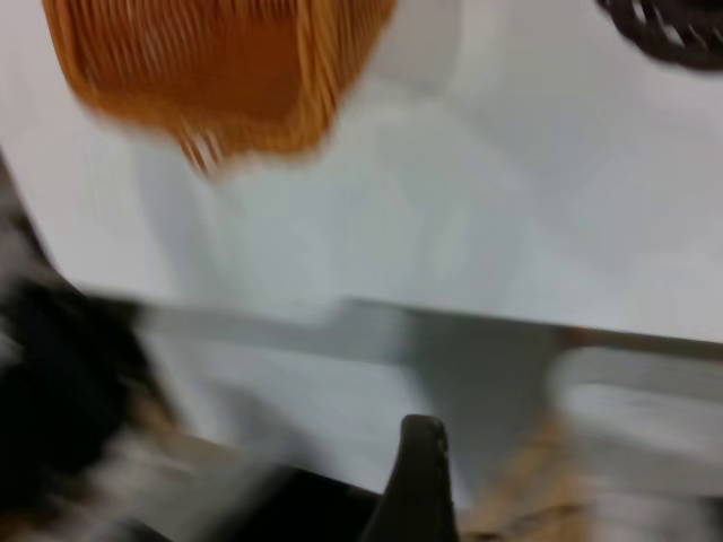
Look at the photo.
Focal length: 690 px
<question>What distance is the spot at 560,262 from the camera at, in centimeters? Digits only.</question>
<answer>34.7</answer>
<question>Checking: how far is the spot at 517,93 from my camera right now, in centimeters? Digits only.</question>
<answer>32.1</answer>
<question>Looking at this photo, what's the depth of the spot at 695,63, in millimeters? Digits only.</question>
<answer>209</answer>
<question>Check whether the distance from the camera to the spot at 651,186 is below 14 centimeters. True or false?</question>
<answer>False</answer>
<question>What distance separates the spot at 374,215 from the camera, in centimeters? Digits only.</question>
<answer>42.0</answer>
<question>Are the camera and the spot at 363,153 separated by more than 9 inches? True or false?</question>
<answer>True</answer>
